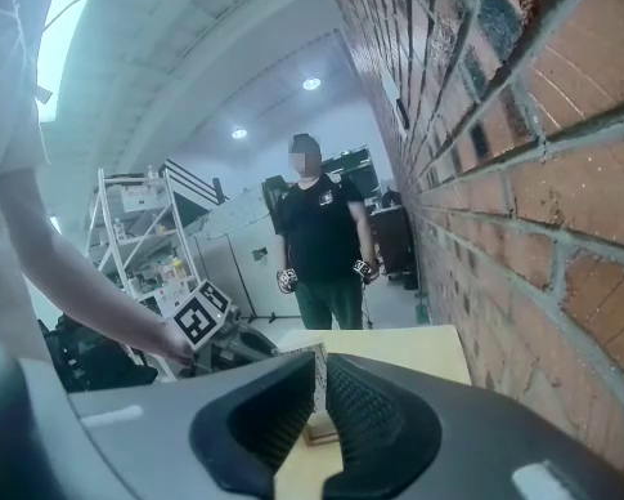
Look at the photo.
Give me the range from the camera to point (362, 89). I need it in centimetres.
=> 391 centimetres
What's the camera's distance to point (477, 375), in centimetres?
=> 27 centimetres
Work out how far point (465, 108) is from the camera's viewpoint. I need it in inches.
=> 6 inches
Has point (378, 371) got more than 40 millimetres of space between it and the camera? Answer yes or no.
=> Yes
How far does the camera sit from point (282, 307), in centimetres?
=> 256 centimetres
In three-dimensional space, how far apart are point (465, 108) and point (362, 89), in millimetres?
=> 5407 millimetres
